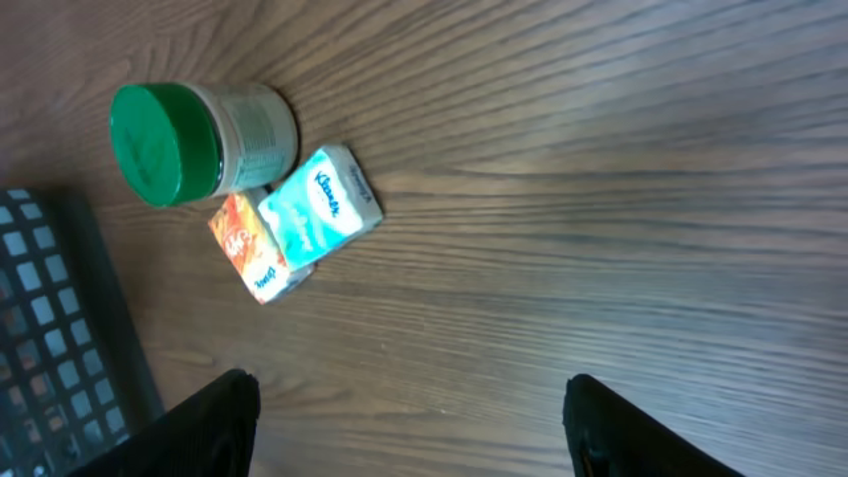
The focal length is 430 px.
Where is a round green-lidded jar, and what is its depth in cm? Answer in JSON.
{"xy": [204, 138], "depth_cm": 22.4}
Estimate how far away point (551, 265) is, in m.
0.220
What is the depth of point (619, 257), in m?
0.201
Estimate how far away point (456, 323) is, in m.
0.261
